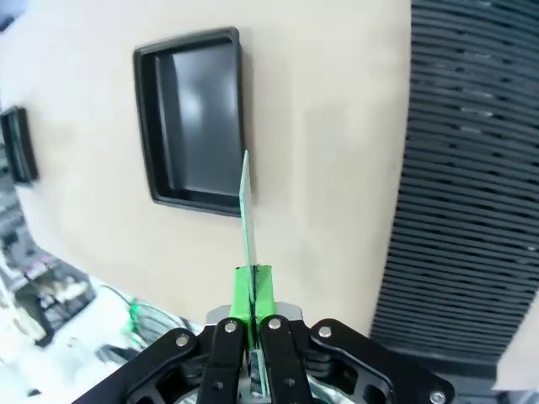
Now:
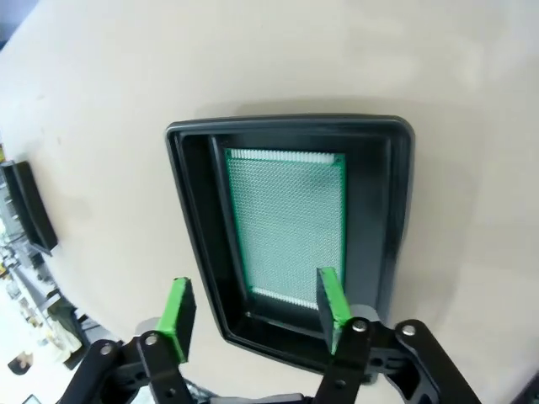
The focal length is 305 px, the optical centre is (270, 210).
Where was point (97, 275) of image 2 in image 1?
[67, 197]
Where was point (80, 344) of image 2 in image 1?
[44, 332]
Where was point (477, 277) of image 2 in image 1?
[303, 120]
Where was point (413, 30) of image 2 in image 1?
out of view
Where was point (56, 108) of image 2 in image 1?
[60, 59]
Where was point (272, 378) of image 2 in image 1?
[192, 257]
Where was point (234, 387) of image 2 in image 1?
[166, 284]
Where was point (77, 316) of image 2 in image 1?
[42, 305]
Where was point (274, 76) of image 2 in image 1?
[190, 22]
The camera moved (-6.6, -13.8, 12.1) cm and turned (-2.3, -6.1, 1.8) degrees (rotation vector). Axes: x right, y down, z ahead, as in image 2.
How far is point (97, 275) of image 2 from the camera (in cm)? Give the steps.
Same point in image 1: (67, 197)
Lens distortion: too large to triangulate
Depth by eye: about 42.6 cm
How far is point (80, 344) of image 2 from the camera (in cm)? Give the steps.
Same point in image 1: (44, 332)
Lens distortion: too large to triangulate
Depth by eye: about 225.6 cm
